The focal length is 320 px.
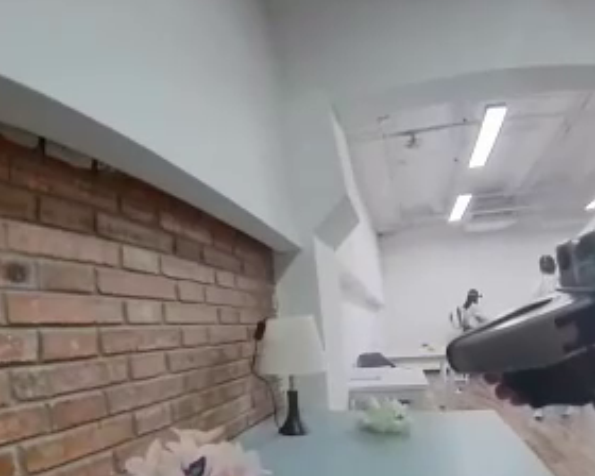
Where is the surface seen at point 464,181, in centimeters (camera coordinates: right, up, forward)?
(235.4, 88.0, 471.0)

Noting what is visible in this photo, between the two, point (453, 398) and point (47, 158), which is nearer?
point (47, 158)

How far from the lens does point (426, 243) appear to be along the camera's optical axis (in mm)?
5508

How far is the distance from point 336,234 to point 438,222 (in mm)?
4520

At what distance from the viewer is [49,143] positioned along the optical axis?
475 mm

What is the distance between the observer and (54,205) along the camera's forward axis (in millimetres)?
462

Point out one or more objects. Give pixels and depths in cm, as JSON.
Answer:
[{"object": "flower", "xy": [185, 472], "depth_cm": 21.1}]

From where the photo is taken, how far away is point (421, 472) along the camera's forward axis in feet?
1.764

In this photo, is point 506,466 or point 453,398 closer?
point 506,466

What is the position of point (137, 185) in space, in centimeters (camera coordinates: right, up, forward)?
(-34.6, 13.3, 68.1)

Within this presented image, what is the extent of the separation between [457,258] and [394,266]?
1059mm

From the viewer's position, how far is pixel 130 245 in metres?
0.618

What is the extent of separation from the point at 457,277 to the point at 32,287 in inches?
225.64

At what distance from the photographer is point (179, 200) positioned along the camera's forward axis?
824 mm

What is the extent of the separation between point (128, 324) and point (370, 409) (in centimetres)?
71.7

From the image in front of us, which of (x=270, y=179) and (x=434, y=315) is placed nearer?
(x=270, y=179)

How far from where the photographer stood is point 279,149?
132.0 centimetres

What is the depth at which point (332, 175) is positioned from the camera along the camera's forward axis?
1.372 m
